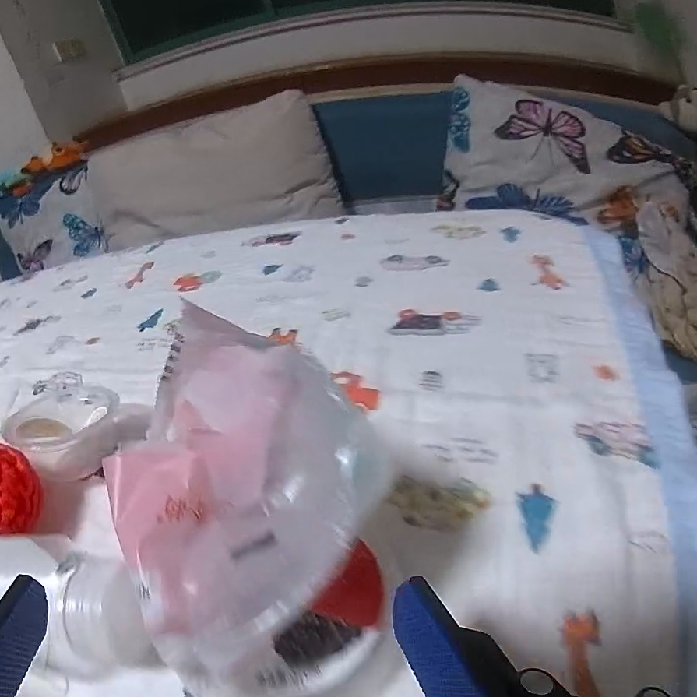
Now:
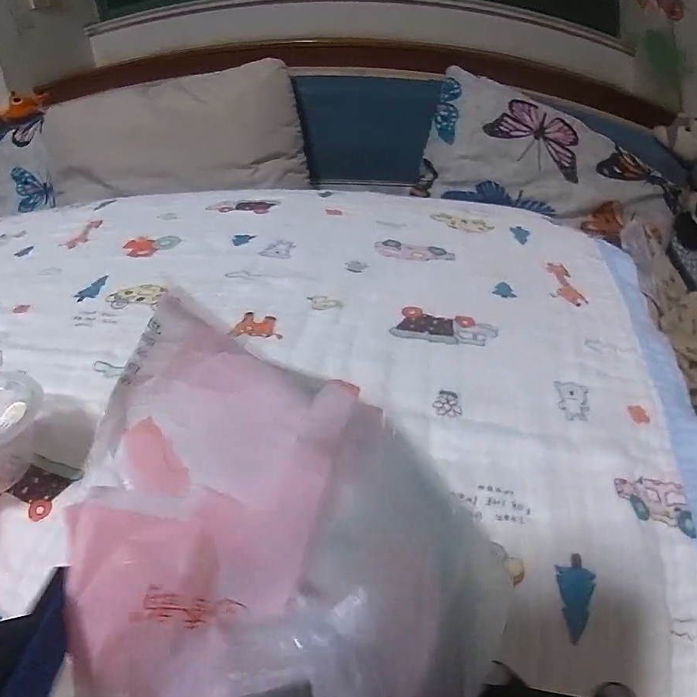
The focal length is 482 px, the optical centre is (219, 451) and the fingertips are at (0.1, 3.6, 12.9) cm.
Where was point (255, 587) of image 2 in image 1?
[238, 490]
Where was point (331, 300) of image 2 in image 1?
[341, 311]
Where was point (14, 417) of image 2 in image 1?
[98, 417]
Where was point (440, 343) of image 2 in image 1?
[429, 335]
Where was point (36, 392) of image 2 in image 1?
[114, 399]
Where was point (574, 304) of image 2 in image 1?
[553, 288]
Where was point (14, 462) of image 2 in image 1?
[100, 453]
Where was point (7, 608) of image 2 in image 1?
[98, 553]
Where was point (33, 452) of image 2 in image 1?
[114, 446]
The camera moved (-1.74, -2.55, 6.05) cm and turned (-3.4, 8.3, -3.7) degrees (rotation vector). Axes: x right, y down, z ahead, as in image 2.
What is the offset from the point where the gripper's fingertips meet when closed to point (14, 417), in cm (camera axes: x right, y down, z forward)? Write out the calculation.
Match in image 1: (98, 417)
Lens distortion: small
Corrected for the turn = (98, 417) rotated by (3.4, -8.3, 3.7) degrees = (23, 375)
Parallax in y = 375 - 417 = -42 px
Pixels from centre = 375 - 451 = -76 px
Depth = (focal length · move down - pixels from centre · move ahead) / parallax = (482 · (-2.55) - (-76) · 6.05) / (-42) = (-1229.1 - (-459.8)) / (-42) = -769.3 / (-42) = 18.3 cm
Right of the camera ≈ -8.3 cm
Down from the camera ≈ -1.4 cm
Offset = (right, down, depth) - fingertips = (-8.3, -1.4, 18.3) - (0.1, 3.6, 12.9) = (-8.4, -5.0, 5.4) cm
Would closing now pinch that exact spot? no
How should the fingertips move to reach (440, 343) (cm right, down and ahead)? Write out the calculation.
Match in image 1: (429, 335)
Lens distortion: noticeable, but triangulation still works here
Corrected for the turn = (429, 335) rotated by (3.4, -8.3, 3.7) degrees = (360, 322)
Parallax in x = 360 - 440 = -80 px
Pixels from centre = 360 - 219 = 141 px
Depth = (focal length · move right - pixels from centre · move ahead) / parallax = (482 · (-1.74) - 141 · 6.05) / (-80) = (-838.68 - 853.05) / (-80) = -1691.73 / (-80) = 21.1 cm
Right of the camera ≈ 10.7 cm
Down from the camera ≈ -5.2 cm
Offset = (right, down, depth) - fingertips = (10.7, -5.2, 21.1) - (0.1, 3.6, 12.9) = (10.6, -8.8, 8.2) cm
Would closing now pinch that exact spot? no
